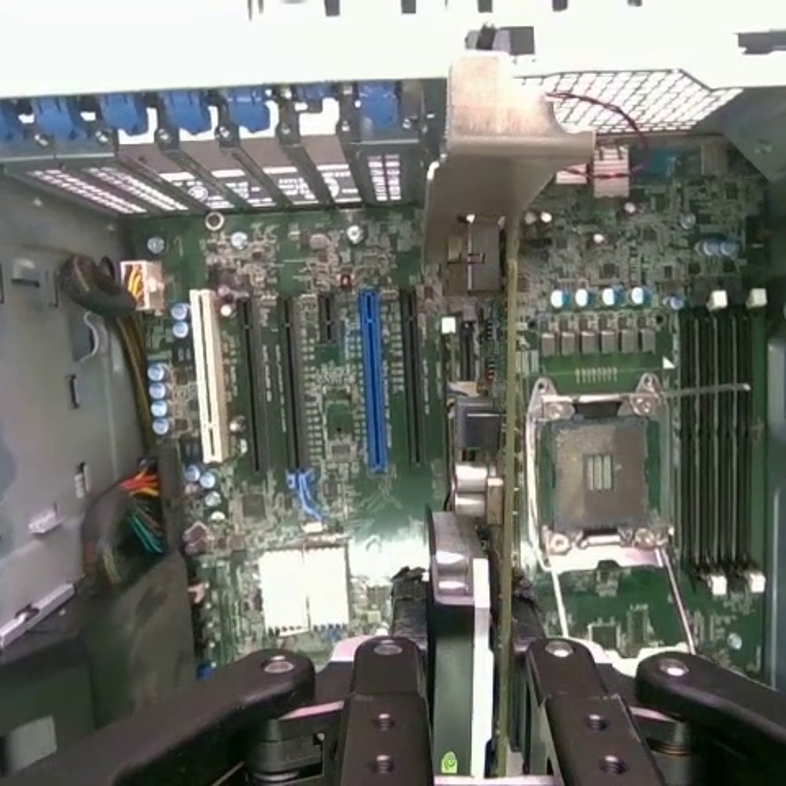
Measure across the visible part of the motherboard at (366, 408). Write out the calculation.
Real size ≈ 31.6 cm
Endpoints: (152, 410), (763, 406)
Apparent size = √((763 − 152)² + (410 − 406)²) = 611 px
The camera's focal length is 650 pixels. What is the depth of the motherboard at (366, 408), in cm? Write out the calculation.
Distance = focal length × real size ÷ apparent size = 650 × 31.6 ÷ 611 = 33.6 cm
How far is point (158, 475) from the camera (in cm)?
31.1
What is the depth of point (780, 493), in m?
0.333
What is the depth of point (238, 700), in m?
0.089
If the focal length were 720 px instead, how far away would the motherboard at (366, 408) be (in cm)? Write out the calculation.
Distance = focal length × real size ÷ apparent size = 720 × 31.6 ÷ 611 = 37.2 cm
